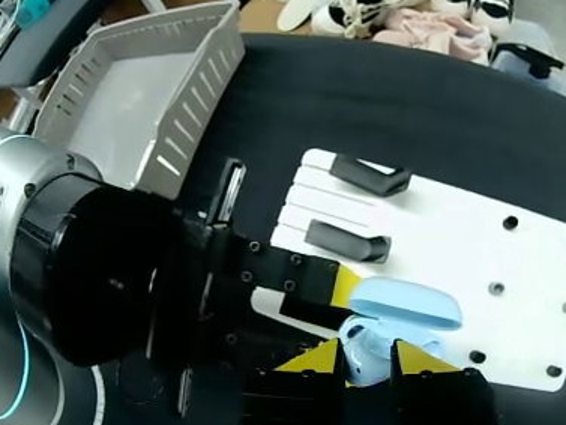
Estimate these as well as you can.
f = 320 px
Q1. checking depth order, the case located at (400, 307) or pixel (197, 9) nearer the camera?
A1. the case located at (400, 307)

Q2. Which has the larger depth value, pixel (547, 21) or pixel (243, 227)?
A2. pixel (547, 21)

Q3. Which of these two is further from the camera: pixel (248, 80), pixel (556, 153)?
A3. pixel (248, 80)

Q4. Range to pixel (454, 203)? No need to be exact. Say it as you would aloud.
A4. twenty-five centimetres

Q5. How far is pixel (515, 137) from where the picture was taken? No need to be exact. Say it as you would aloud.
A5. twenty-five centimetres

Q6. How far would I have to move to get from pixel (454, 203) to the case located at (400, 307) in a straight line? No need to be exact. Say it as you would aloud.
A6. eighteen centimetres

